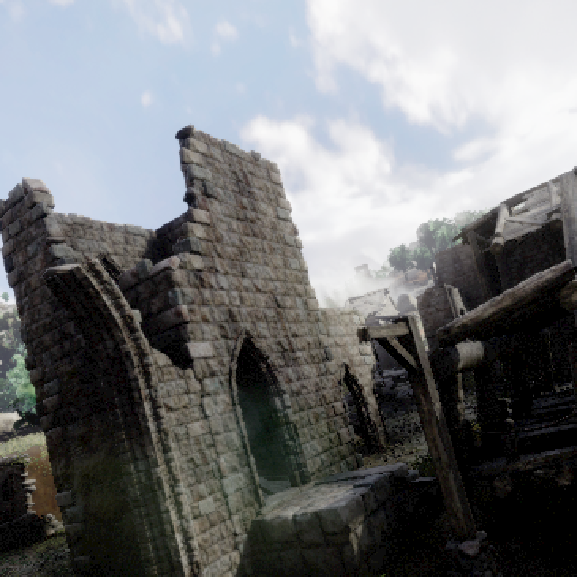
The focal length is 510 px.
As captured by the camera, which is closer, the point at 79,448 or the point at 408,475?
the point at 408,475

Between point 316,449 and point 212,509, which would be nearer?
point 212,509

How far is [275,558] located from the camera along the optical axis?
979 centimetres

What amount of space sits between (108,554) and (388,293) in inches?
1795

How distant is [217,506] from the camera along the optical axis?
32.1 ft

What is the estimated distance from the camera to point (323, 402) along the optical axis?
563 inches

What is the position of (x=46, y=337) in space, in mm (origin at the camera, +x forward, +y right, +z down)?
(13640, -6411, 1404)

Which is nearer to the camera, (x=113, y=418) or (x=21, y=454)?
(x=113, y=418)

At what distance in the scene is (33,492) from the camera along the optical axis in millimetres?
18284

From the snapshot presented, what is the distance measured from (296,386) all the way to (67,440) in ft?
20.2

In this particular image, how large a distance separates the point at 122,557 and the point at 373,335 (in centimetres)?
911

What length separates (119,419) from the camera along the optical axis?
9034 millimetres

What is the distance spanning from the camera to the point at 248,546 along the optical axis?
32.6 ft

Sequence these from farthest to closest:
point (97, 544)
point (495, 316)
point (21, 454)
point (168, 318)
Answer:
1. point (21, 454)
2. point (97, 544)
3. point (168, 318)
4. point (495, 316)

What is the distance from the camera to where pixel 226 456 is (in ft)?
34.3

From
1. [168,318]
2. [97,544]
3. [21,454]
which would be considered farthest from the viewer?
[21,454]

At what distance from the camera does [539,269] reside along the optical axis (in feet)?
73.2

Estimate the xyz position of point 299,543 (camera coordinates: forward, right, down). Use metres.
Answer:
(9.52, 0.23, 5.11)

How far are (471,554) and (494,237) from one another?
1880 centimetres

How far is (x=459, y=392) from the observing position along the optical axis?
8.99 metres

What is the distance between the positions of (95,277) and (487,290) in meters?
23.9

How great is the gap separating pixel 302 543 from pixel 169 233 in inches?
503

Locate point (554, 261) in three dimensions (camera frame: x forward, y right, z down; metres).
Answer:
(21.99, 11.64, -1.03)
